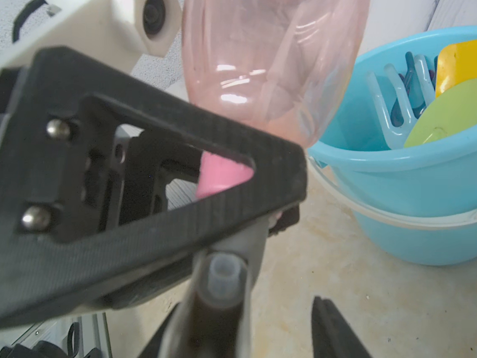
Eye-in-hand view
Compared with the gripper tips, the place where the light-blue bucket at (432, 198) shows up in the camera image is higher.
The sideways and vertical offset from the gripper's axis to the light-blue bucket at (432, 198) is 14.1cm to the right and 4.9cm down.
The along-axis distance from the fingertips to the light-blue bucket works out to 12.2cm.
